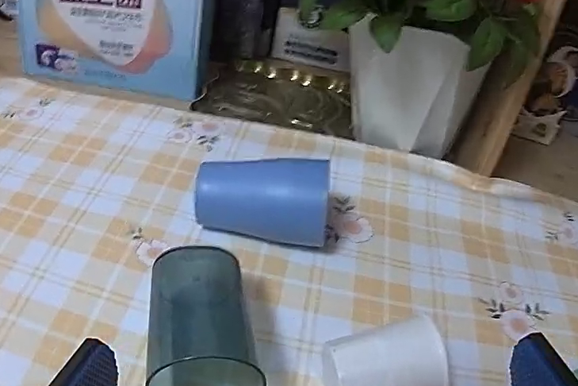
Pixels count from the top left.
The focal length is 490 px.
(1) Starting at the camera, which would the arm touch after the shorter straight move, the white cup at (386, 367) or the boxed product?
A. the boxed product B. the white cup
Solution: B
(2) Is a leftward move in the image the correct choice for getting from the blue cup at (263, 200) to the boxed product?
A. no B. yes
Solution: B
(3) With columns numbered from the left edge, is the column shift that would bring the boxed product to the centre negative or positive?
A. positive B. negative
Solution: A
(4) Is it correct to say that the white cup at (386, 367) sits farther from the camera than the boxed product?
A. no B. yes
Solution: A
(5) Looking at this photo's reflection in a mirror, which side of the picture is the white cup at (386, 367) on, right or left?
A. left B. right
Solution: A
